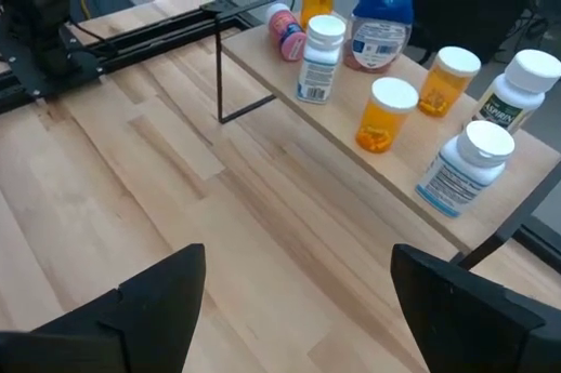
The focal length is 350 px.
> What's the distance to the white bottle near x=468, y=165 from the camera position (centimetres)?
About 29.1 cm.
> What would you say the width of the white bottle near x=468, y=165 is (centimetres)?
About 4.9 cm.
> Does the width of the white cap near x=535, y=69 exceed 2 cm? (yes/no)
Yes.
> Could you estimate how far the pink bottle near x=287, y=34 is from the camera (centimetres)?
About 43.9 cm.
